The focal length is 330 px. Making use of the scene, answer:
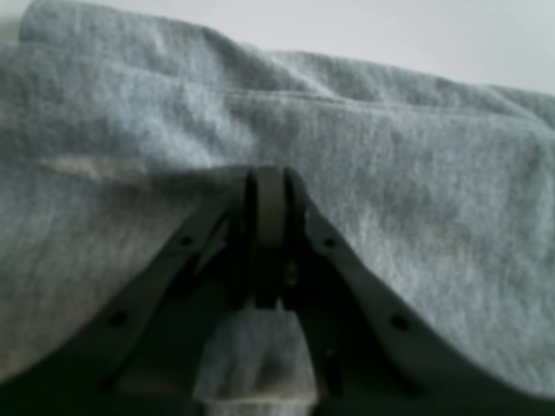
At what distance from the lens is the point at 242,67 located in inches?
5.17

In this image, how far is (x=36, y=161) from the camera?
11.4cm

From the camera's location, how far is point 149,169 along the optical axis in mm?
116

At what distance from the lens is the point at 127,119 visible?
0.379 feet

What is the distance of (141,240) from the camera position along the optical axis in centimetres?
10.8

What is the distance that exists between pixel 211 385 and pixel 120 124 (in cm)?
9.5

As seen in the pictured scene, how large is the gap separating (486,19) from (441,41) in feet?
0.084

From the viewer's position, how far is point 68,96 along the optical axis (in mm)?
111

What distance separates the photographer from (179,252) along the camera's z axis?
79mm

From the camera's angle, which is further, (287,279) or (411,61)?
(411,61)

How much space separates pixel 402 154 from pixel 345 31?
0.196ft

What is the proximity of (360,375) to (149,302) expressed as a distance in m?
0.043

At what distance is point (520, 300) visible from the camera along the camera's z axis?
0.442 feet

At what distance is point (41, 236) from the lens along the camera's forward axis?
0.109 metres

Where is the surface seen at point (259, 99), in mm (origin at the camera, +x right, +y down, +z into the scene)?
(-7, -42, 129)

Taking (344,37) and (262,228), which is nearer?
(262,228)

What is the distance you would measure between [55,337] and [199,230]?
0.058 m

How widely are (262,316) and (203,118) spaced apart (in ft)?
0.246

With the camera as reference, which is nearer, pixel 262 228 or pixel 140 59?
pixel 262 228

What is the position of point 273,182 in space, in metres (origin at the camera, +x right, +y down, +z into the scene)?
(-0.001, -0.008, 0.100)

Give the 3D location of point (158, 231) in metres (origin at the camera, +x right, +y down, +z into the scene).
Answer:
(-0.041, 0.008, 0.110)
